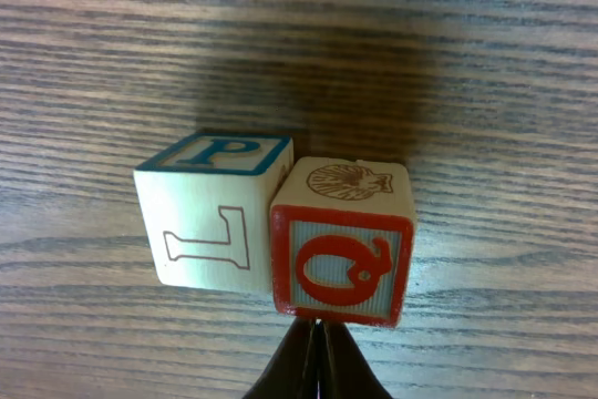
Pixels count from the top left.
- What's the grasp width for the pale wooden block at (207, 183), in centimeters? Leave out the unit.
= 2.8
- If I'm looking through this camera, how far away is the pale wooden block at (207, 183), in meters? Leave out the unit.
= 0.074
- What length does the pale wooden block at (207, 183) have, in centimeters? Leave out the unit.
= 4.0
